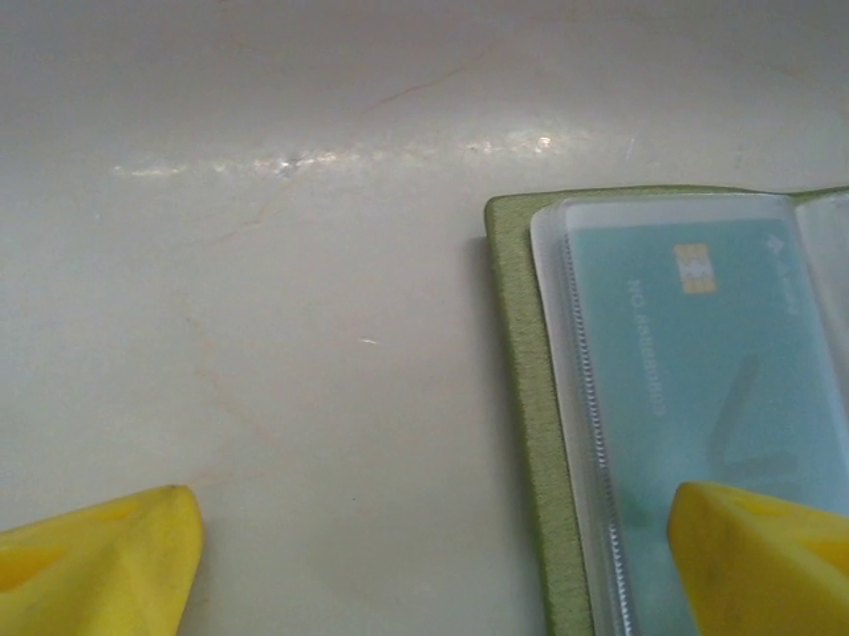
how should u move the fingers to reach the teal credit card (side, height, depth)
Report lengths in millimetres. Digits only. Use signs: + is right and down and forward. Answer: (+58, -14, +22)
